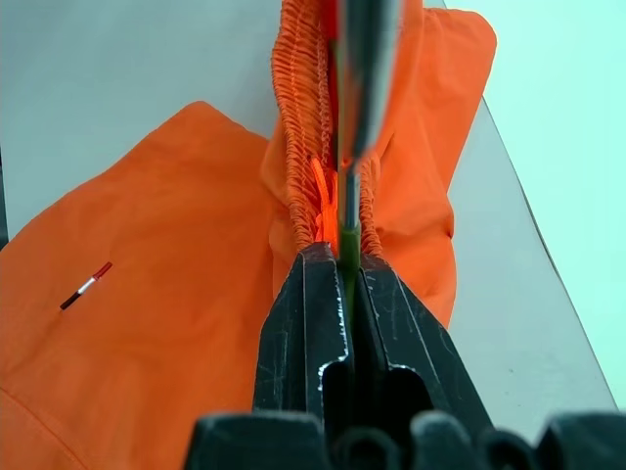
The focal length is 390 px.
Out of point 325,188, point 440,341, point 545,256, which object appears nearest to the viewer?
point 440,341

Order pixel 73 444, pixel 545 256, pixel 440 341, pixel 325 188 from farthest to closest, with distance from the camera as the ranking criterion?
pixel 545 256 → pixel 73 444 → pixel 325 188 → pixel 440 341

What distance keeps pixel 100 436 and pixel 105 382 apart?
0.086 ft

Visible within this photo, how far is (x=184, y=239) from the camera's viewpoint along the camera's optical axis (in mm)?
247

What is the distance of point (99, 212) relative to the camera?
24.1cm

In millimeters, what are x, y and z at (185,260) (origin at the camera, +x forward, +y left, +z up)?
(242, 77, -17)

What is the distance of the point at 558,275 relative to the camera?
28.7 centimetres

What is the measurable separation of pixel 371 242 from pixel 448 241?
0.435 feet

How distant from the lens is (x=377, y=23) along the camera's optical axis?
0.070 meters

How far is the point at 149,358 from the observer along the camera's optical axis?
218mm

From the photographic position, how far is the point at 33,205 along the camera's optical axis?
0.234m

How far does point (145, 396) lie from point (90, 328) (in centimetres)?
5.0

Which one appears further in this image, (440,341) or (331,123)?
(331,123)

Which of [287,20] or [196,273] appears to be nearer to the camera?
[287,20]

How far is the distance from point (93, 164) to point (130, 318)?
0.352ft

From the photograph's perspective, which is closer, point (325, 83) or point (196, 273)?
point (325, 83)

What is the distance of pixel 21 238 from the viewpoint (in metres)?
0.226

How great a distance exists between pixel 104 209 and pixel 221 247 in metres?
0.077

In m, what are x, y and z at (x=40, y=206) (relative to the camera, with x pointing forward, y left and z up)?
(0.235, 0.165, 0.017)

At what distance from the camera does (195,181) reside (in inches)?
10.36

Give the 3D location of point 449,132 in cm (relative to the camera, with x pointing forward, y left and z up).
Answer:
(25.1, -9.2, 6.6)

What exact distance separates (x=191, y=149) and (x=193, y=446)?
0.250 meters

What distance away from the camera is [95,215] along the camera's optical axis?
0.240 meters
